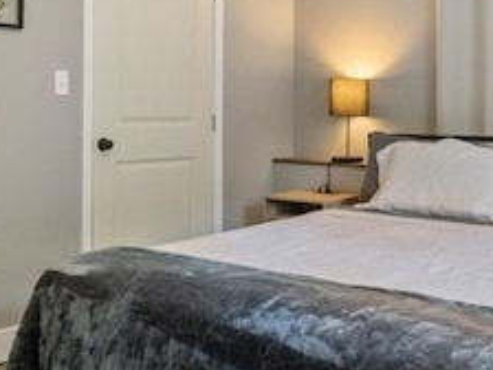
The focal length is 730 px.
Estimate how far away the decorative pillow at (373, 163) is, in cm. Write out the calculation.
Opposite edges: (406, 134), (359, 201)
True size ≈ 43.2 cm
Apparent size = √((406 - 359)² + (201 - 134)²) = 82 px
Distance = focal length · true size / apparent size = 730 · 43.2 / 82 = 384.6 cm
